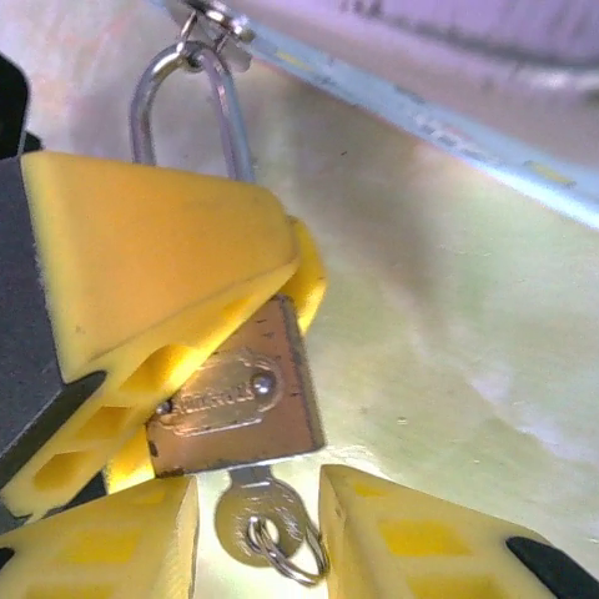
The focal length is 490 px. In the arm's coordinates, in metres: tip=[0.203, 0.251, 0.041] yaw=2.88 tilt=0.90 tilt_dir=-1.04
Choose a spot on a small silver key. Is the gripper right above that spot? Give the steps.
Small silver key: at (258, 522)
Spot straight below the gripper: (258, 490)
Offset right in the image: about 0.007 m
Offset up in the image: about -0.002 m
Image right, in the arm's axes = (cos(yaw), sin(yaw)) = (cos(2.88), sin(2.88)) = (-0.966, 0.259)
Image up, in the arm's axes = (-sin(yaw), cos(yaw)) = (-0.259, -0.966)
Move = offset right * image right + offset up * image up = 0.007 * (-0.966, 0.259) + (-0.002) * (-0.259, -0.966) = (-0.006, 0.004) m
Goal = tip + move = (0.203, 0.251) + (-0.006, 0.004) = (0.197, 0.255) m
Distance to move = sqrt((-0.006)^2 + 0.004^2) = 0.007 m
Lined up (within 0.02 m)? 0.007 < 0.02, so yes
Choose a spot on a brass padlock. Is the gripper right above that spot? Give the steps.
Brass padlock: at (238, 387)
Spot straight below the gripper: (258, 490)
Offset right in the image: about 0.011 m (measured in the arm's xy plane; from this camera angle, the point appears left of the landing spot)
Offset up in the image: about 0.021 m
Image right, in the arm's axes = (cos(yaw), sin(yaw)) = (cos(2.88), sin(2.88)) = (-0.966, 0.259)
Image up, in the arm's axes = (-sin(yaw), cos(yaw)) = (-0.259, -0.966)
Move = offset right * image right + offset up * image up = 0.011 * (-0.966, 0.259) + 0.021 * (-0.259, -0.966) = (-0.016, -0.017) m
Goal = tip + move = (0.203, 0.251) + (-0.016, -0.017) = (0.187, 0.234) m
Distance to move = sqrt((-0.016)^2 + (-0.017)^2) = 0.023 m
Lined up (within 0.02 m)? 0.023 >= 0.02, so no
